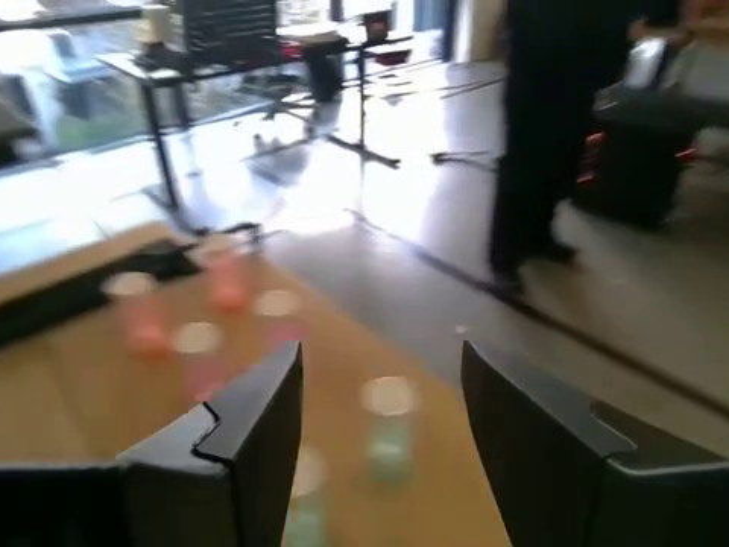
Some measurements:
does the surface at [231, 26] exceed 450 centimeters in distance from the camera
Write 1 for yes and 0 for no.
0
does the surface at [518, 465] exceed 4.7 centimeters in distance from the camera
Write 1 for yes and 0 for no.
1
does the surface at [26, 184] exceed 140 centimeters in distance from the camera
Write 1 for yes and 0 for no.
1
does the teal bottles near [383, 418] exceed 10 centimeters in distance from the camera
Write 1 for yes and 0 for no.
1
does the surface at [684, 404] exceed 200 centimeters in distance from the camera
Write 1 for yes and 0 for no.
0
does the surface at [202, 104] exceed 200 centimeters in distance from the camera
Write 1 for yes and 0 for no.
1
